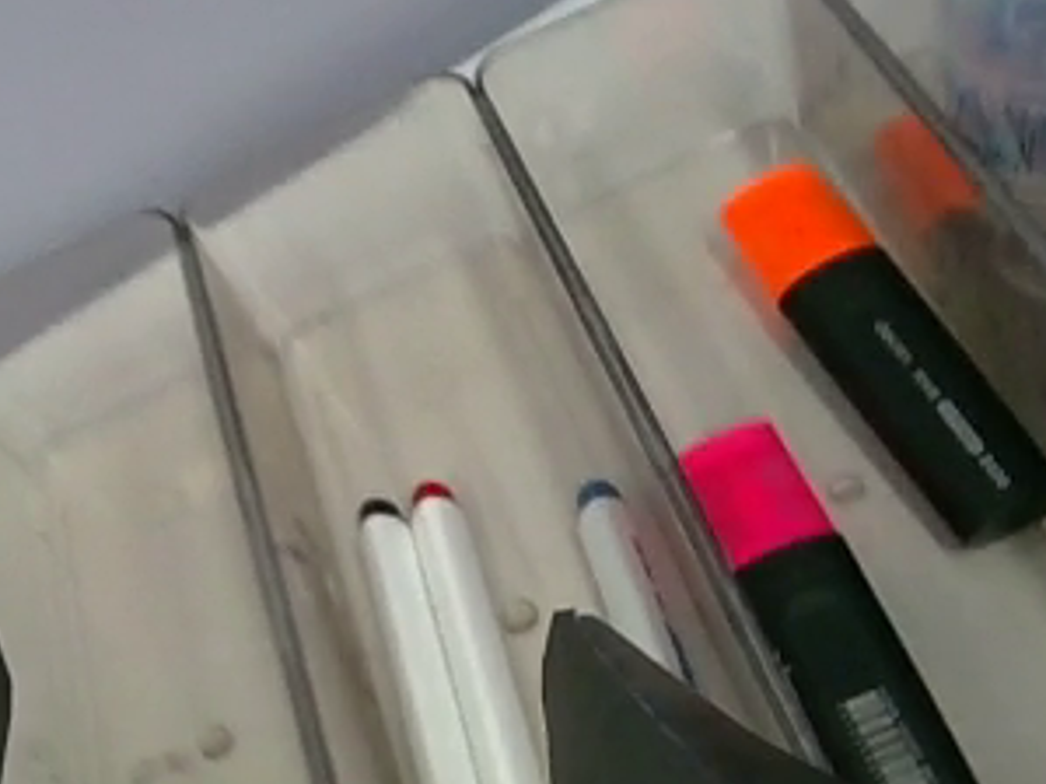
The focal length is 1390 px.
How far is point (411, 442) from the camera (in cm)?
34.7
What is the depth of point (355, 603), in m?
0.32
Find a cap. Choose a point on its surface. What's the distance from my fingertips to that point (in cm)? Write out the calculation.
Where the fingertips would meet: pixel (273, 655), depth ≈ 14.9 cm
Cap: pixel (792, 222), depth ≈ 31.8 cm
Forward = object depth - fingertip depth = 31.8 - 14.9 = 16.9 cm
Right of the fingertips ≈ 11.4 cm
Down from the fingertips ≈ -7.8 cm
Distance = sqrt(forward^2 + right^2 + down^2) = sqrt(16.9^2 + 11.4^2 + (-7.8)^2) = 21.8 cm
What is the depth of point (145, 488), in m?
0.37
